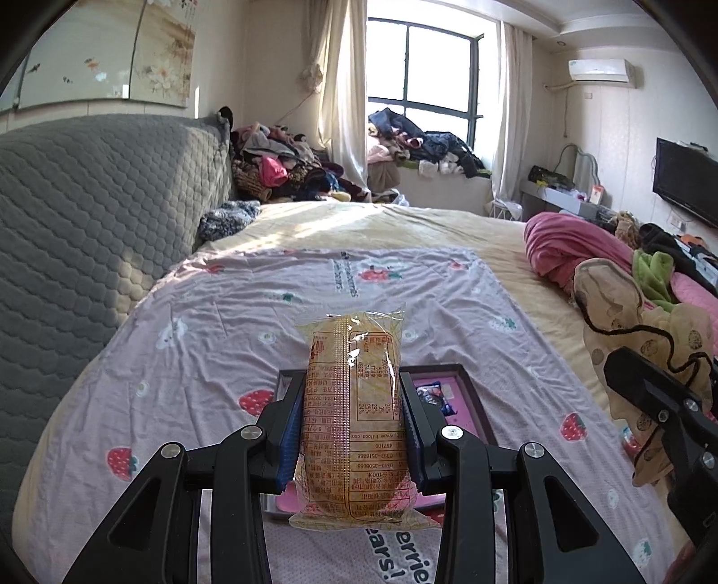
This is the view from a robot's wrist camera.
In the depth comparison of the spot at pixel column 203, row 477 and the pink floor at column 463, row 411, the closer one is the spot at pixel column 203, row 477.
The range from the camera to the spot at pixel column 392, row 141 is 236 centimeters.
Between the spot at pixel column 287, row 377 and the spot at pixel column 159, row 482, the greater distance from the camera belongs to the spot at pixel column 287, row 377.
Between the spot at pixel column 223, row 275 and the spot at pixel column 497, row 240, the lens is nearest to the spot at pixel column 223, row 275.
